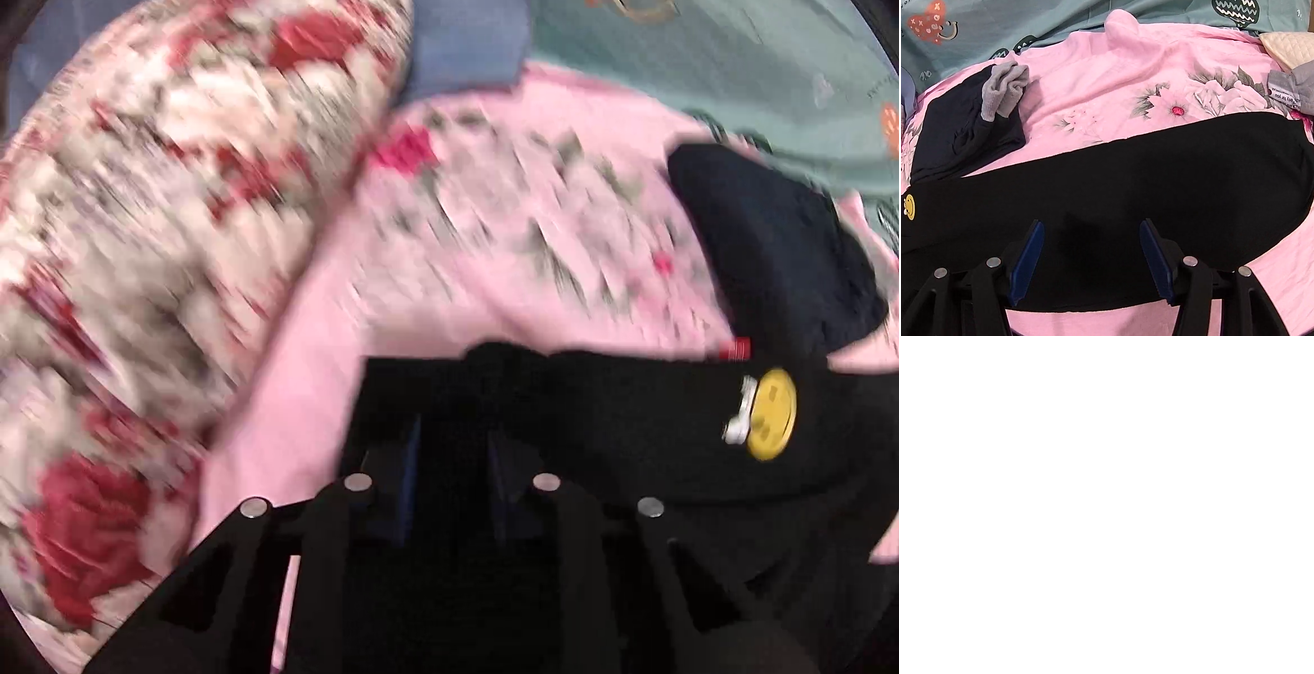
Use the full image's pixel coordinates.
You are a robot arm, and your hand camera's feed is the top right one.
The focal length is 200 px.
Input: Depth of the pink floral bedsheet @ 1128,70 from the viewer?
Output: around 241 mm
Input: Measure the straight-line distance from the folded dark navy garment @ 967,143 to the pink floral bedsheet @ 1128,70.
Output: around 222 mm
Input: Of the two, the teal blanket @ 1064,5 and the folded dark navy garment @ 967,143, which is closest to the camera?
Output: the folded dark navy garment
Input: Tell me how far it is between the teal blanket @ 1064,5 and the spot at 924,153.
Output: around 369 mm
